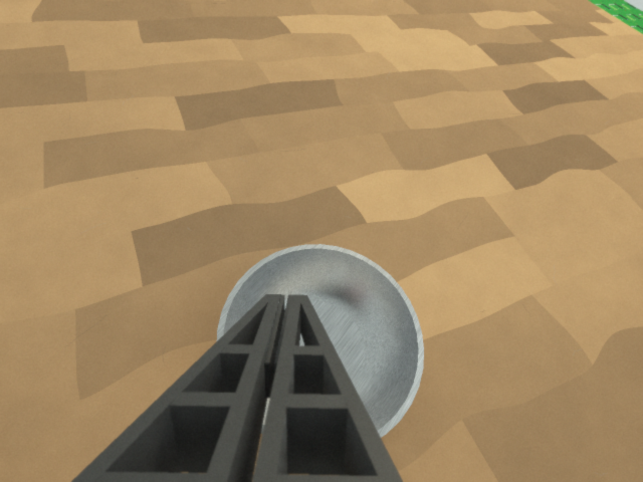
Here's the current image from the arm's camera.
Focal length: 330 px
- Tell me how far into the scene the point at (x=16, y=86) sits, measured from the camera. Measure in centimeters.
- The camera is 26.9 centimeters from the point at (x=16, y=86).
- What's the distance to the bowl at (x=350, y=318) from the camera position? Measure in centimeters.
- It's 19.9 centimeters away.
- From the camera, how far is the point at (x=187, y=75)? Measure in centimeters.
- The point at (x=187, y=75) sits about 31.1 centimeters away.
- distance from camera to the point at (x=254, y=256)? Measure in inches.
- Approximately 8.5 inches.
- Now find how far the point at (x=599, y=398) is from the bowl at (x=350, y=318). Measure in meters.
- Best guess: 0.159 meters.
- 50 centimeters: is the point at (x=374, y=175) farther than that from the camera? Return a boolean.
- False
